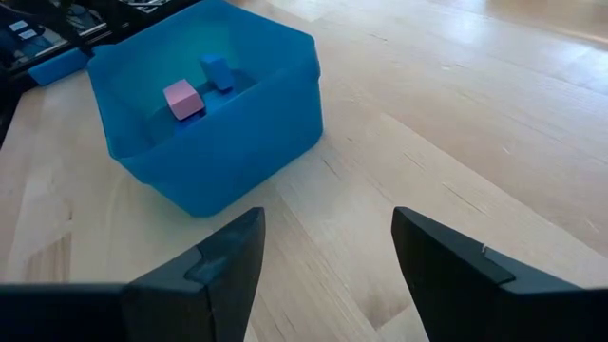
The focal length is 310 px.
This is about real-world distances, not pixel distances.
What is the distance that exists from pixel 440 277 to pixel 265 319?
10.0cm

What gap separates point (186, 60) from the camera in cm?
27.5

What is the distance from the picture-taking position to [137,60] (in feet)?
0.834

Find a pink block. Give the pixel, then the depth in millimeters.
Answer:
[183, 98], 254 millimeters

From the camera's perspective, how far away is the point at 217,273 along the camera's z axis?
63 millimetres

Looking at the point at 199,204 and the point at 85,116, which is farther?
the point at 85,116

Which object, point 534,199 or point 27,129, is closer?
point 534,199

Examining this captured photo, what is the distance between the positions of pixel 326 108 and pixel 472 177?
120mm

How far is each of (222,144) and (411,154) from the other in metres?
0.114

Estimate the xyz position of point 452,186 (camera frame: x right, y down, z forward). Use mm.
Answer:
(81, 8, 167)

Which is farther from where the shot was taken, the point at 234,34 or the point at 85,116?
the point at 85,116

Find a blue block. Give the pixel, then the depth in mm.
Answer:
(216, 70), 259 mm

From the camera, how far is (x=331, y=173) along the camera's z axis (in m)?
0.199

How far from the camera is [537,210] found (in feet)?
0.478

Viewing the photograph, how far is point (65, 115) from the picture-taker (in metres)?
0.381

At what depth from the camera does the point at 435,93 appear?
0.220 m

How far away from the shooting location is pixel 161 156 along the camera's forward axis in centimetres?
15.6

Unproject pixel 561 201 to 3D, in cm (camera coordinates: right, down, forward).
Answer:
(12.3, 1.5, 14.5)

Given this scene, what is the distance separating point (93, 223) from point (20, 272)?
5.7 centimetres
